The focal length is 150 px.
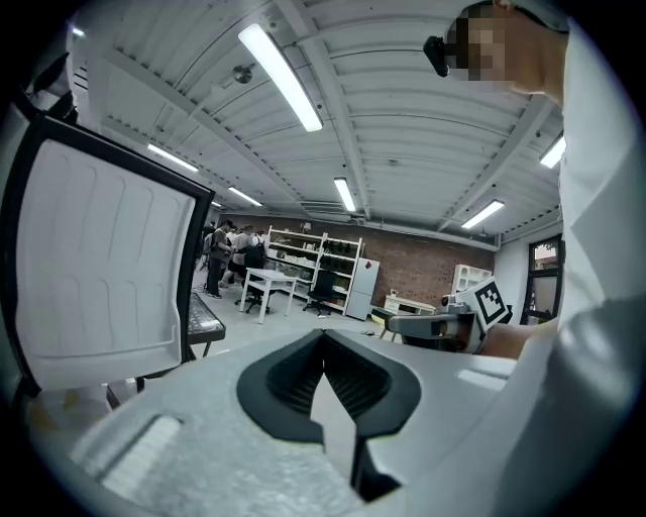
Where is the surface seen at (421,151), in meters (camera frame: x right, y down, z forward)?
(1.397, -1.455, 1.690)

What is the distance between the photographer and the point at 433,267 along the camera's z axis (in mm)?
3561

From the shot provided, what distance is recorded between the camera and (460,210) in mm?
2425

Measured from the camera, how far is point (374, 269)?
362.9cm

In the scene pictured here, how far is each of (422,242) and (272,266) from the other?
4.371 m

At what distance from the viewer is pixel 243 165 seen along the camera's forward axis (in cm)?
301.2

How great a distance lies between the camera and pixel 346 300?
3639 mm

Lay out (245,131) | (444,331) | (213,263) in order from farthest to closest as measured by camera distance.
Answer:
(213,263)
(245,131)
(444,331)

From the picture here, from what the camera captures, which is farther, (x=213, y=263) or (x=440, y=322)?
(x=213, y=263)

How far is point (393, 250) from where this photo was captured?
3.933 metres

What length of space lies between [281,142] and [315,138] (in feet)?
2.106

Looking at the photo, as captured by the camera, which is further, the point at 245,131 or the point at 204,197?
the point at 245,131

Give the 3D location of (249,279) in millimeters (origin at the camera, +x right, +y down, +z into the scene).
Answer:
(-1235, 416, 2442)

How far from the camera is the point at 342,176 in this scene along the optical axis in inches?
113.13

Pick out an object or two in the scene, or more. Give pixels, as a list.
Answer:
- door [101,273]

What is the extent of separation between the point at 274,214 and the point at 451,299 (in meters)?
5.278

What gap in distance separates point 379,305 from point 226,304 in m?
3.517

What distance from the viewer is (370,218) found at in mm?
4213
